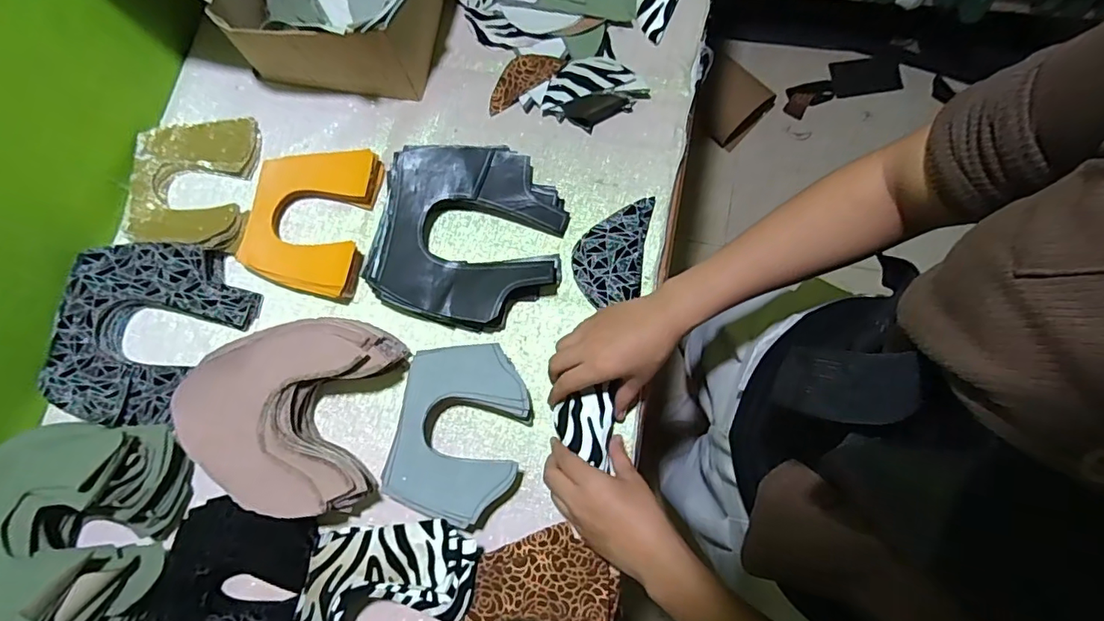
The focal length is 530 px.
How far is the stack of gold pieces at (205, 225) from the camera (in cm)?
59.1
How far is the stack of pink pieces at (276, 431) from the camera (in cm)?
50.2
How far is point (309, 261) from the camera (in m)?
0.558
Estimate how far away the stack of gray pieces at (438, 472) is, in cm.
50.7
